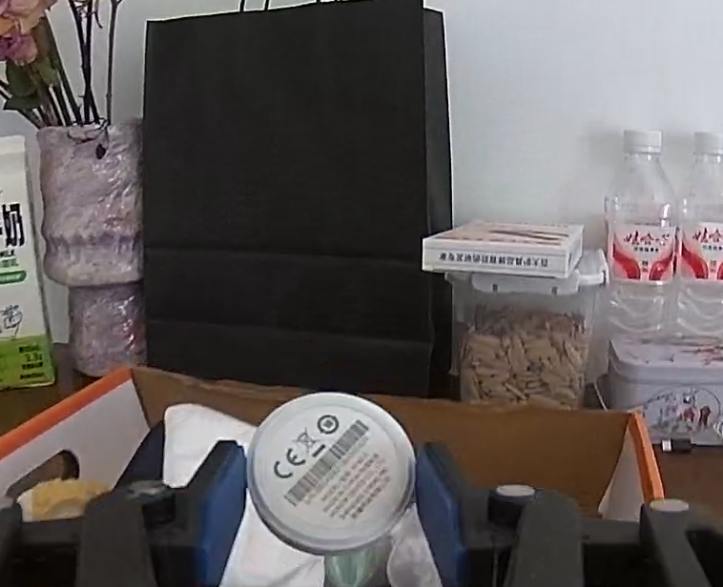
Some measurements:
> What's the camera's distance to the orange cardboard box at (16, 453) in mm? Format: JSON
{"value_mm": 350}
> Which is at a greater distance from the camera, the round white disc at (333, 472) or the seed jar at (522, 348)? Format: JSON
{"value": "seed jar"}
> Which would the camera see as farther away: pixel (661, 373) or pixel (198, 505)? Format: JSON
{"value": "pixel (661, 373)"}
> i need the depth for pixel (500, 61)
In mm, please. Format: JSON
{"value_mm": 594}
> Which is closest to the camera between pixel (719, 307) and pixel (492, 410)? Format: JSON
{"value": "pixel (492, 410)"}
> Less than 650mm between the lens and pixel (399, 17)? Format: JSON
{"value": true}
